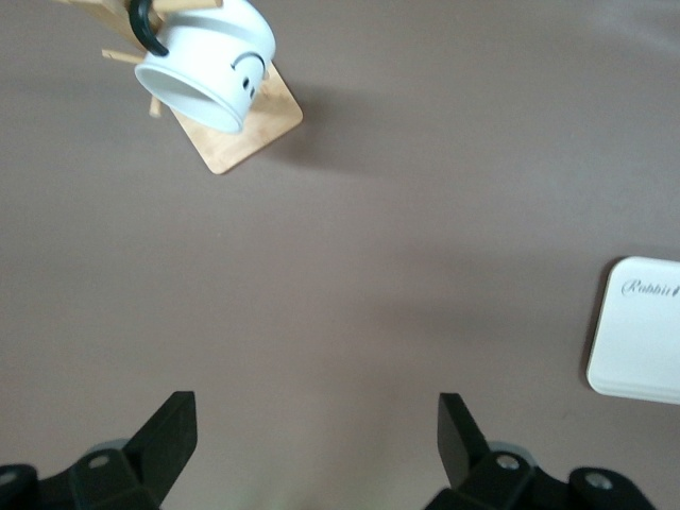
What movement along the gripper's own three axes takes its tips to the handle? A rough figure will do.
14 cm to the left, then 22 cm up, then 16 cm forward.
How much lateral travel brings the tool tip in line with the cup? A rough figure will do.
10 cm to the left.
Compute the depth of the cup in camera coordinates. A rough figure will do.
32 cm.
To have my jaws aim straight at the cup, which way in my camera view: up or down?
Up.
